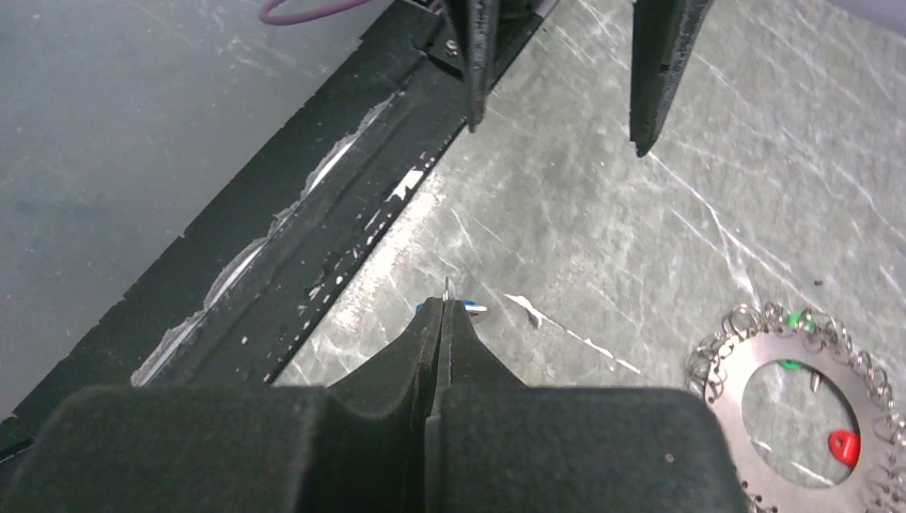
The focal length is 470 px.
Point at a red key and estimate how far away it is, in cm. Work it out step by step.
Position in the image: (843, 442)
Opposite edges: (829, 434), (858, 455)
Apparent size = sqrt((858 - 829)^2 + (455 - 434)^2) = 36 px
Actual size: about 2.4 cm
Distance = focal length * actual size / apparent size = 470 * 2.4 / 36 = 31.3 cm
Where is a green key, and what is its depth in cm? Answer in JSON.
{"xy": [792, 317], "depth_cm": 36.1}
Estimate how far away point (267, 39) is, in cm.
40.9
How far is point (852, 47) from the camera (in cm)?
49.7
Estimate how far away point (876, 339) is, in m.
0.364
